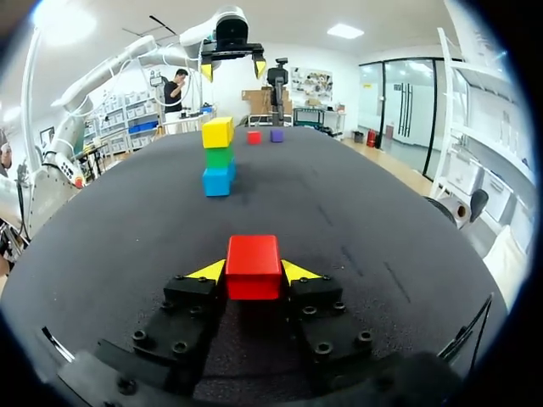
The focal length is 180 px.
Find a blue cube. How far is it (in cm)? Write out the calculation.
Position in the image: (215, 178)
Endpoints: (215, 168), (217, 195)
Size in the image = sqrt((217 - 215)^2 + (195 - 168)^2) = 27 px
True size: about 3.4 cm
Distance from the camera = focal length * true size / size in the image = 180 * 3.4 / 27 = 22.7 cm
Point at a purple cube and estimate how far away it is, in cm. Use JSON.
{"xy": [276, 135], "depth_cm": 47.4}
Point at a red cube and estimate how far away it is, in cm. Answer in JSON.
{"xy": [253, 262], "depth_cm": 8.9}
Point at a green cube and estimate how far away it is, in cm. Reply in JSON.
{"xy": [217, 157], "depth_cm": 21.7}
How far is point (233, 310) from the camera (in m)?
0.097
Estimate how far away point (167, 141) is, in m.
0.579
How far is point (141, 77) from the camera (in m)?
3.011
